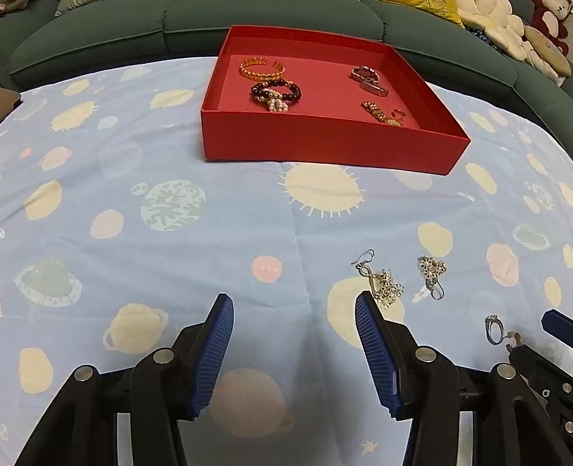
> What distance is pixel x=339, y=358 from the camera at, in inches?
6.1 in
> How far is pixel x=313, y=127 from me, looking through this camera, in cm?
20.7 cm
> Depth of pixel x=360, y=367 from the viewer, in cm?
15.2 cm
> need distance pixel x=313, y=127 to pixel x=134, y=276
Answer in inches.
6.6 in
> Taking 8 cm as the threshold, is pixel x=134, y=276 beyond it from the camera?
yes
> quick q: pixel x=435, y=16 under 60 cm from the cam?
no
